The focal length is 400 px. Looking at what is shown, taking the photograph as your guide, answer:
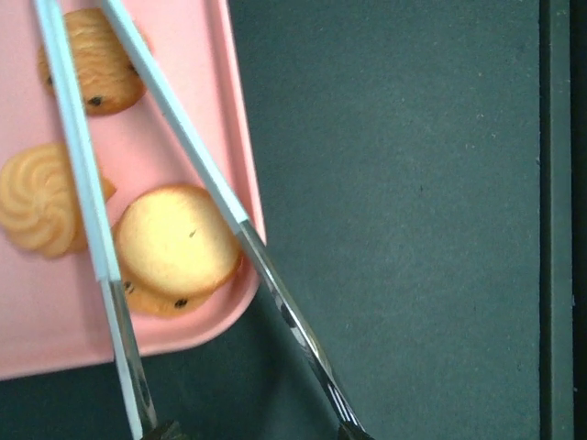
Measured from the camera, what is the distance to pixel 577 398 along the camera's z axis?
15.5 cm

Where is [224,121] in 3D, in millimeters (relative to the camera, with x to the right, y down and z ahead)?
(-26, -37, 148)

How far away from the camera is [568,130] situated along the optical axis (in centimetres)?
16.6

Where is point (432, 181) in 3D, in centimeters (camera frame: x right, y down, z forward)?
(5.3, -1.5, 15.8)

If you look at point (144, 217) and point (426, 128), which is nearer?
point (144, 217)

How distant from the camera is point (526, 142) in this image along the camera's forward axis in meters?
0.164

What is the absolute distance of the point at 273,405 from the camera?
144mm

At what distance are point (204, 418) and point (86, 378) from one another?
45mm

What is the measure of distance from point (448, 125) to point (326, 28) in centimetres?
6.2

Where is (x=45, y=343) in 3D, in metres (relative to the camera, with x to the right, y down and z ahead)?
(-0.088, 0.044, 0.134)

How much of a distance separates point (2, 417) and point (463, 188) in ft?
0.624

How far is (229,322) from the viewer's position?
5.26 inches

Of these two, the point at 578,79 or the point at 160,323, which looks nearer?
the point at 160,323

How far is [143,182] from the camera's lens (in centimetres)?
14.3

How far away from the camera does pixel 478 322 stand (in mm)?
155

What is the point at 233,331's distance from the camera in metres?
0.144

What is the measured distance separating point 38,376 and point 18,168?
0.245 ft

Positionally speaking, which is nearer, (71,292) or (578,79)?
(71,292)

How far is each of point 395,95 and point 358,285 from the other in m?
0.075

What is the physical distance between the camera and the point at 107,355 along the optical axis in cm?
12.9

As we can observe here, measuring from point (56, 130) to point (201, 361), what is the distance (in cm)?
10.1
